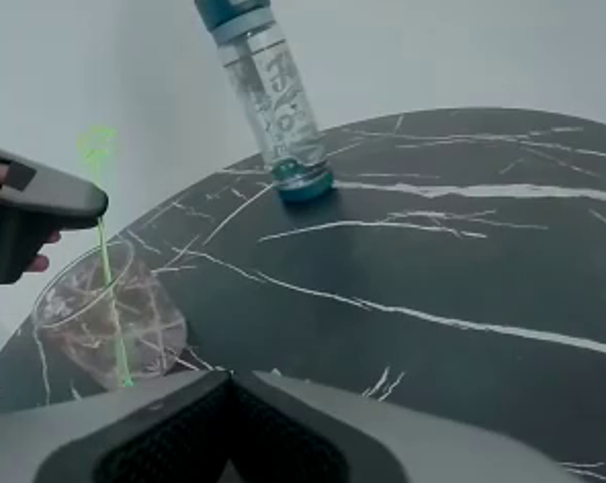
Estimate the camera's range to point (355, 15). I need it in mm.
around 496mm
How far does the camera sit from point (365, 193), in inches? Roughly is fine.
around 13in
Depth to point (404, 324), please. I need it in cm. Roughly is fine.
around 19cm
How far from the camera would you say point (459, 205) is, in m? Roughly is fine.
around 0.26m
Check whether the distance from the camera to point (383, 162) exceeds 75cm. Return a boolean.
false
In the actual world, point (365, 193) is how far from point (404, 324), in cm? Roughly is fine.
around 17cm
